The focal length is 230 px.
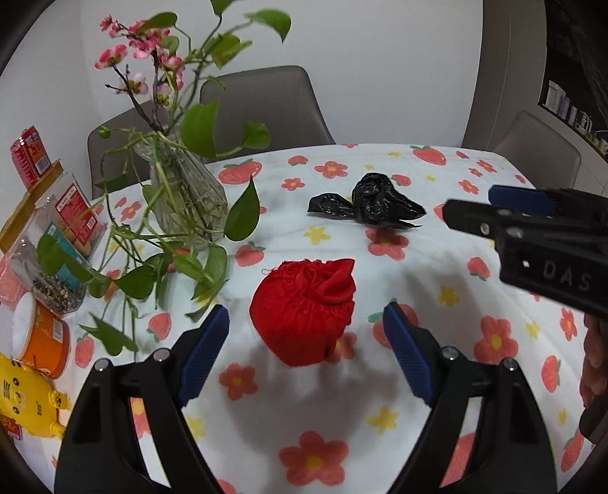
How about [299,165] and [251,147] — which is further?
[299,165]

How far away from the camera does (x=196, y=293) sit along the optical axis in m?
0.225

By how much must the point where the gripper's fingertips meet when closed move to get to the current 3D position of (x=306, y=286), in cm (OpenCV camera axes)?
(0.1, -0.9, 2.2)

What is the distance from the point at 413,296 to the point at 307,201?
18.6 cm

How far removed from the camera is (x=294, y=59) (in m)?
0.631

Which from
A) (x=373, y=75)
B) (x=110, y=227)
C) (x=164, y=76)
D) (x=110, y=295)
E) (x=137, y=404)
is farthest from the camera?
(x=373, y=75)

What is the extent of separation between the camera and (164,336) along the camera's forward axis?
19.7cm

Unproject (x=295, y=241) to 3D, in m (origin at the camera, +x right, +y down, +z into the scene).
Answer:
(-0.012, -0.006, 0.272)

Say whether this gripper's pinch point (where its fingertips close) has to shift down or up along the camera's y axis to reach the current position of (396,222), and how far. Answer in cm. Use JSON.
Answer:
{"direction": "up", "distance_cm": 6.1}

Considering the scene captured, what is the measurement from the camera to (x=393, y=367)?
17.3 cm

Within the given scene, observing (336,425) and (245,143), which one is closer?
(336,425)

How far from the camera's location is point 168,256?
0.257 metres

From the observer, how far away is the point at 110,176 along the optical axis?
0.593 metres

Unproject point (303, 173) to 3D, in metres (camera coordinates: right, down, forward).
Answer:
(-0.002, -0.118, 0.365)

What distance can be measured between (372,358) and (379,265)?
0.335ft

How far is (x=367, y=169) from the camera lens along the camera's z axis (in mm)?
367

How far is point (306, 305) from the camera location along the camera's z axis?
0.147 metres

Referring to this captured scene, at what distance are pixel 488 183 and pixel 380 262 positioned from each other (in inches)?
13.10

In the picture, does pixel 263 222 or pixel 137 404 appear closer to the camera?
pixel 137 404

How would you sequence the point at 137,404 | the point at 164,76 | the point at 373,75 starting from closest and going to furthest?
the point at 137,404 < the point at 164,76 < the point at 373,75

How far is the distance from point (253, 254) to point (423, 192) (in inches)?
10.56

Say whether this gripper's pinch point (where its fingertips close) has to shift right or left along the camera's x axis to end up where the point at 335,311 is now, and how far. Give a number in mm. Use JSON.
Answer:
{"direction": "right", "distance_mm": 21}

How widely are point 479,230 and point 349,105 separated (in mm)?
900

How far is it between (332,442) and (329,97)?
967 millimetres

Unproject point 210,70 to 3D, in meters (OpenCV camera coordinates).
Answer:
(-0.340, -0.634, 0.606)

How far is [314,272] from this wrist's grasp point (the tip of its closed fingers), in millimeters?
35

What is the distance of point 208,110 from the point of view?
0.112 m
